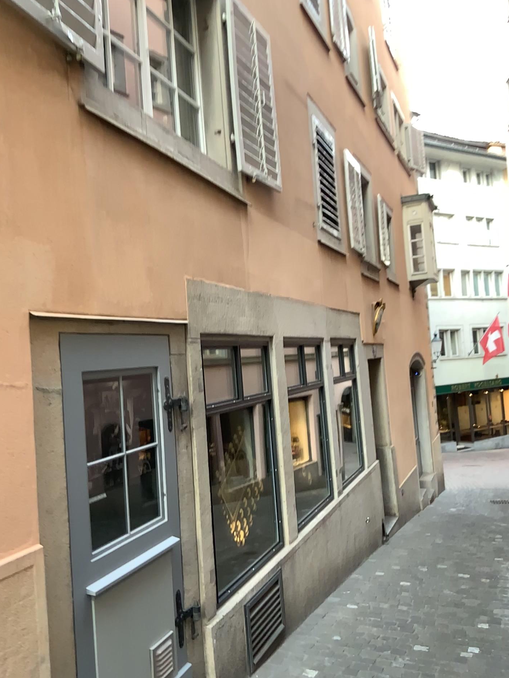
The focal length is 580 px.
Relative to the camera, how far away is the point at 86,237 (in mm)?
2597

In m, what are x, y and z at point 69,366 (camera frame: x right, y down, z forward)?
(-0.78, 0.12, 2.45)

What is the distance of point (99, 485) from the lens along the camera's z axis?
2.71 m

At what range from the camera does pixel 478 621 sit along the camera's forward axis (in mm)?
4478

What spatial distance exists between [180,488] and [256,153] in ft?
8.95

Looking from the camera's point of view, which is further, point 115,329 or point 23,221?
point 115,329

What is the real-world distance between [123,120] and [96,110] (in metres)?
0.22

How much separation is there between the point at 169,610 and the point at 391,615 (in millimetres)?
2313

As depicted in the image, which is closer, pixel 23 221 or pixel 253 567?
pixel 23 221

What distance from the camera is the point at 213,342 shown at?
3822 mm

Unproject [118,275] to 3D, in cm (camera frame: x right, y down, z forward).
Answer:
(-66, -31, 280)

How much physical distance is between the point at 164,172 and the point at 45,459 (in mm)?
1790

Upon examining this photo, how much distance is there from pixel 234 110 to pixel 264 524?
3130 millimetres

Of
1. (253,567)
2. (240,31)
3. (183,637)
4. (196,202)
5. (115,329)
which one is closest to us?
(115,329)

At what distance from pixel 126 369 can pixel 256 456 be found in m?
1.81

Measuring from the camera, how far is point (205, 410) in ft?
12.3

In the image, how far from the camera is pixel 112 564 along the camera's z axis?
263 centimetres

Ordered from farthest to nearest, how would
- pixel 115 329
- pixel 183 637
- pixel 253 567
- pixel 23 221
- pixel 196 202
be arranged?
pixel 253 567 > pixel 196 202 > pixel 183 637 > pixel 115 329 > pixel 23 221

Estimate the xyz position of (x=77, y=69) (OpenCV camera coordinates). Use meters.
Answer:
(-0.81, -1.23, 2.64)

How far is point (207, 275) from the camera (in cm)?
370

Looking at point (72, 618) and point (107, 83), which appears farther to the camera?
point (107, 83)

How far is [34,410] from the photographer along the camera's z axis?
2.26m

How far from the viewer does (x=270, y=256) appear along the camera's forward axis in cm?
472
